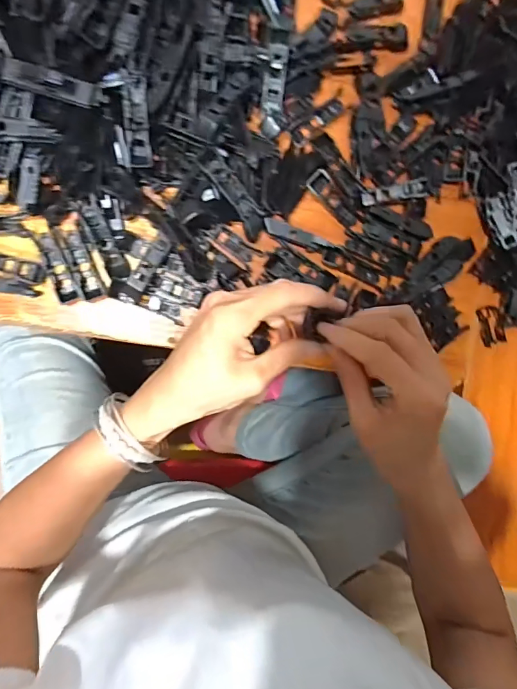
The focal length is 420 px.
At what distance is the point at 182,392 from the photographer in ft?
0.859

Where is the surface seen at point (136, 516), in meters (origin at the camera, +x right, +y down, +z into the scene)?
(-0.111, 0.157, 0.385)

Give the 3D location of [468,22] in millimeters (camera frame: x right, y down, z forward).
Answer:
(195, -299, 393)

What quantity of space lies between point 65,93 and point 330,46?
226 millimetres

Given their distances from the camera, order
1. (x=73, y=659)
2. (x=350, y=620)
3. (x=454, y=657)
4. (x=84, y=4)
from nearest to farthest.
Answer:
(x=73, y=659) < (x=350, y=620) < (x=84, y=4) < (x=454, y=657)

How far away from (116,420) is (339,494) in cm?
22.7

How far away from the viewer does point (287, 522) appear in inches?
17.27

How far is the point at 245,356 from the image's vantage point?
10.34 inches

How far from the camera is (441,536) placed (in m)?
0.307

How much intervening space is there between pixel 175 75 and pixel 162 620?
357 millimetres

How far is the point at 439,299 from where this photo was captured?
40.6 centimetres

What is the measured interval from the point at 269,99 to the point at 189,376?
0.255m

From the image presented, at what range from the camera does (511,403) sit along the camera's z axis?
1.412 feet

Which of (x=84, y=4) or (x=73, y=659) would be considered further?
(x=84, y=4)

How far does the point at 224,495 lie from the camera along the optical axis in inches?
16.49

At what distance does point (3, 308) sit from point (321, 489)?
33.3cm

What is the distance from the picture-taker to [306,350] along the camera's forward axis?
28.2 centimetres

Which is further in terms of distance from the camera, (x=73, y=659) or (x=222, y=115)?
(x=222, y=115)

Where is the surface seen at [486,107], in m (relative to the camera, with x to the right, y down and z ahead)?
(0.208, -0.217, 0.387)

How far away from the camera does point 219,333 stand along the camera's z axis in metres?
0.248

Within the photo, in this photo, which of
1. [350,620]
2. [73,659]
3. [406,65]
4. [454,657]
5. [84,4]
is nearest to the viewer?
[73,659]

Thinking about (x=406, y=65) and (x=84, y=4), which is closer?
(x=84, y=4)

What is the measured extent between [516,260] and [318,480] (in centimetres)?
28.3
